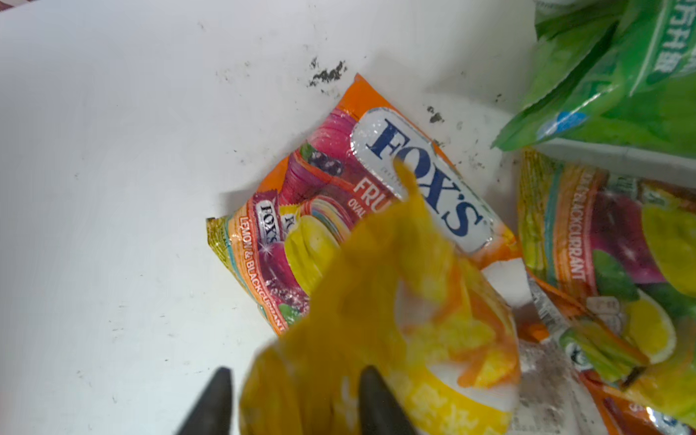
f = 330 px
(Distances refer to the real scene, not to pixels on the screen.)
1. How long would a straight line from the point at 558,4 to the point at 205,39 be? Tell me briefly.
Somewhere around 231 mm.
2. Going by depth from the camera, is the point at 336,180 the nearer one relative to the point at 191,85?
Yes.
3. What is the Euclidean distance between the point at 621,385 and the point at 628,139? Tell me briefly.
Around 121 mm, point to point.
4. What distance separates the point at 558,4 from the camera? Tell me briefly.
Maybe 178 mm.
5. The point at 621,385 — depth? Tell me briefly.
Approximately 145 mm.
